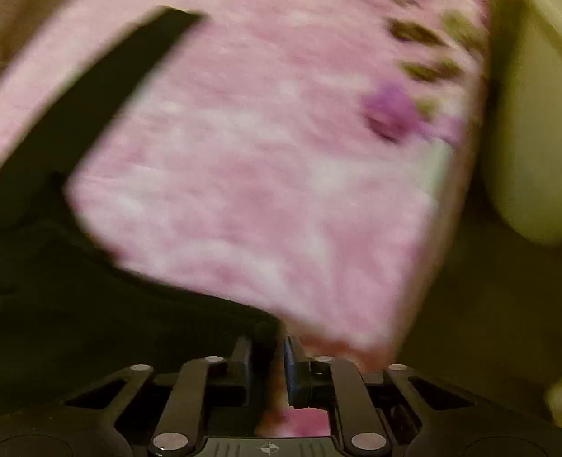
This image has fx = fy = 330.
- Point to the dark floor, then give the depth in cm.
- x=473, y=311, 67.7cm
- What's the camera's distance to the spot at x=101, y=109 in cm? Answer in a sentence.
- From where the picture was taken, the spot at x=101, y=109 is about 33.8cm away.
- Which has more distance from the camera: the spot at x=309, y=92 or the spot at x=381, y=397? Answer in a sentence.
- For the spot at x=381, y=397 versus the spot at x=309, y=92, the deeper object is the spot at x=309, y=92.
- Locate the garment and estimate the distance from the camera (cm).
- x=66, y=302, 21.8cm
